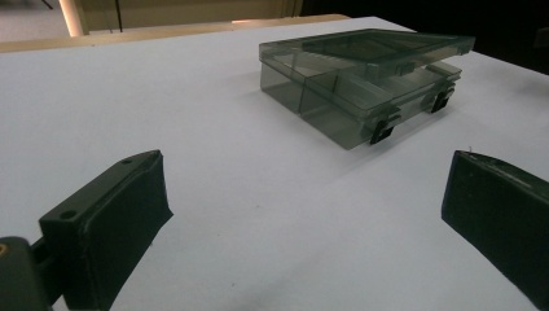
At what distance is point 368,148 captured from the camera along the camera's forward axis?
9.97 inches

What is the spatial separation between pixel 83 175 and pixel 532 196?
22.5cm

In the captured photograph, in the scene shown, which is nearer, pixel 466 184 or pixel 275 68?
pixel 466 184

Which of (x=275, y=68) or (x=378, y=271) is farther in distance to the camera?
(x=275, y=68)

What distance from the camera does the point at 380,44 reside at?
1.175ft

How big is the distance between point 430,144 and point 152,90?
0.281 metres

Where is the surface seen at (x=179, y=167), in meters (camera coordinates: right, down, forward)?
(-0.069, 0.009, 0.204)

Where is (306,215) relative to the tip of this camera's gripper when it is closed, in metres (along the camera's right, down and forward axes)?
(0.011, 0.037, 0.074)

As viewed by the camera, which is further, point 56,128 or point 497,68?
point 497,68

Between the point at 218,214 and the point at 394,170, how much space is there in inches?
5.87

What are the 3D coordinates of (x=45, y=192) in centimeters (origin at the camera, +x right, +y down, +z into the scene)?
(-14.1, 2.3, 17.2)

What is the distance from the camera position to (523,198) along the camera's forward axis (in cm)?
7.0

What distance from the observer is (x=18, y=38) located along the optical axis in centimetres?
194.6

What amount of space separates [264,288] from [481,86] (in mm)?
441

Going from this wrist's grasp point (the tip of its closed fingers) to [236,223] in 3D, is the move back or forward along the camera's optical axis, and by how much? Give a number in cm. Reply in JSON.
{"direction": "forward", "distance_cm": 6.2}

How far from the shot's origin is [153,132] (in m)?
0.230

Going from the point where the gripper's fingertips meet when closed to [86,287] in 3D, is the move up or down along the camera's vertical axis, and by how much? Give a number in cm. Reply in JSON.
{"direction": "down", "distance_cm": 2.6}

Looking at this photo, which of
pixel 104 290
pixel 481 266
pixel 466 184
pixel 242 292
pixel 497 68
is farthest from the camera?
pixel 497 68

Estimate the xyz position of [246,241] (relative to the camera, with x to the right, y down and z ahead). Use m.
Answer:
(-0.016, 0.050, 0.165)

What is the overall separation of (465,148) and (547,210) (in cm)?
24.5

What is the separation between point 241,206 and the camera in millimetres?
184

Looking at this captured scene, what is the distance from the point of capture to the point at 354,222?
18.6 cm

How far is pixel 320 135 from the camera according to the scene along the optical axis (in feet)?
0.847

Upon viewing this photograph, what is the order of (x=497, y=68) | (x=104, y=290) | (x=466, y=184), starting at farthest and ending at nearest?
1. (x=497, y=68)
2. (x=466, y=184)
3. (x=104, y=290)

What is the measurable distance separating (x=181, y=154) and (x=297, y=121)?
0.373 feet

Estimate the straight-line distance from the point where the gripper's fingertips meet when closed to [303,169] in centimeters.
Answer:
11.0

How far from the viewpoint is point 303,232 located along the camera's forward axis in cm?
17.5
